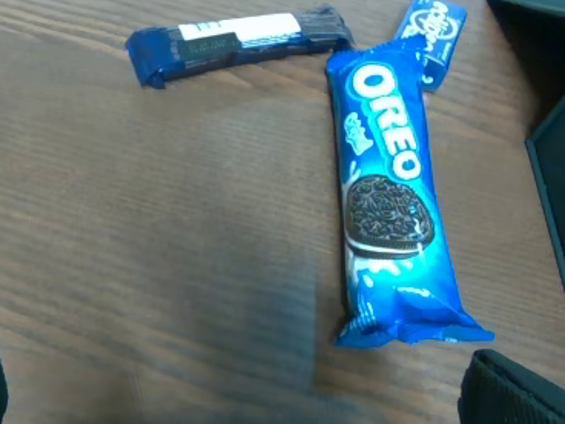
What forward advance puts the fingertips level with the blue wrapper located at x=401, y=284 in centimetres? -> 8.7 centimetres
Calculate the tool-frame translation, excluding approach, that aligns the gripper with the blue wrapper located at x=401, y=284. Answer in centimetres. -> 6.6 centimetres to the right, 4.2 centimetres down
